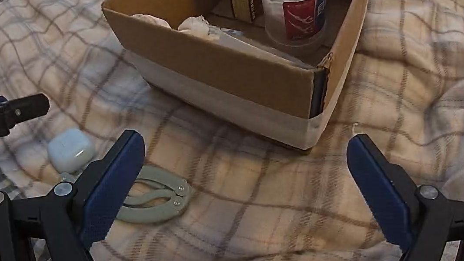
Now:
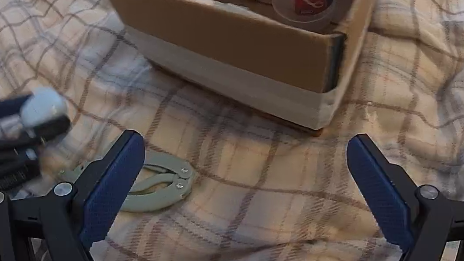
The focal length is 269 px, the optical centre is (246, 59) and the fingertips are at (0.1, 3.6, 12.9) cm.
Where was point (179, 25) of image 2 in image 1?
[175, 52]
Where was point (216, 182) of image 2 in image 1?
[211, 198]
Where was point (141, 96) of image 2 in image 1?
[141, 116]
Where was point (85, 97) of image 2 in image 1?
[87, 115]
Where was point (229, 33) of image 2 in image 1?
[223, 64]
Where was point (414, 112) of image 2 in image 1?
[399, 131]
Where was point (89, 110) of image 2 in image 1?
[91, 128]
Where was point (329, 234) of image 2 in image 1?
[316, 245]
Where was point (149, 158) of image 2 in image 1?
[147, 173]
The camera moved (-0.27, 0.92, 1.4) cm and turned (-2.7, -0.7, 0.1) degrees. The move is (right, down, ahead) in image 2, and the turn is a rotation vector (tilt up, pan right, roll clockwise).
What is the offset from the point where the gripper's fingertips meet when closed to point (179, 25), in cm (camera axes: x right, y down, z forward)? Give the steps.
Match in image 1: (175, 52)
Lens distortion: too large to triangulate
Estimated depth ≈ 16.1 cm
Right of the camera = (x - centre x) · depth / focal length = (179 - 246) · 16.1 / 269 = -4.0 cm
Down from the camera = (y - centre y) · depth / focal length = (25 - 59) · 16.1 / 269 = -2.0 cm
Offset = (right, down, depth) - fingertips = (-4.0, -2.0, 16.1) - (0.1, 3.6, 12.9) = (-4.1, -5.6, 3.2) cm
Between the fingers? no
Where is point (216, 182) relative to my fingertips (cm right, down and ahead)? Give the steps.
Match in image 1: (211, 198)
Lens distortion: too large to triangulate
Estimated depth ≈ 18.3 cm
Right of the camera ≈ -2.2 cm
Down from the camera ≈ 9.1 cm
Offset = (right, down, depth) - fingertips = (-2.2, 9.1, 18.3) - (0.1, 3.6, 12.9) = (-2.3, 5.5, 5.4) cm
Between the fingers? no
